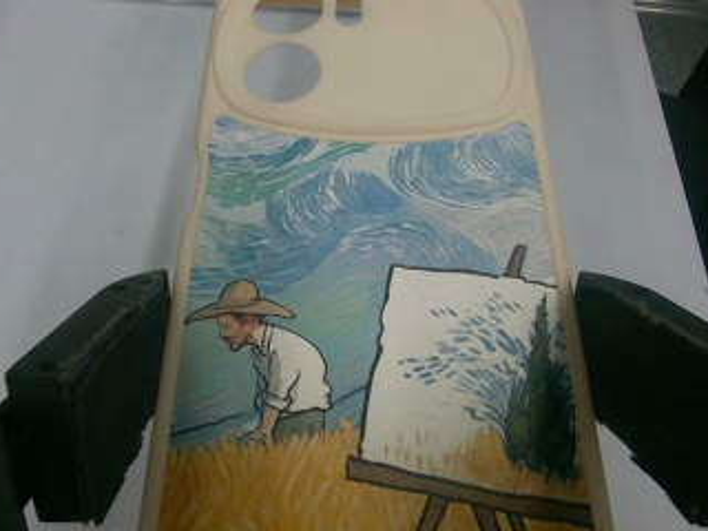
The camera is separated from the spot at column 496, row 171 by 0.101 m.
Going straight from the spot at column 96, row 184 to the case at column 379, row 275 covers 0.179 m.
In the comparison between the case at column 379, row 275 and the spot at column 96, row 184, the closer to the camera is the case at column 379, row 275.
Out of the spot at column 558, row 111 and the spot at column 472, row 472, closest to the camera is the spot at column 472, row 472.
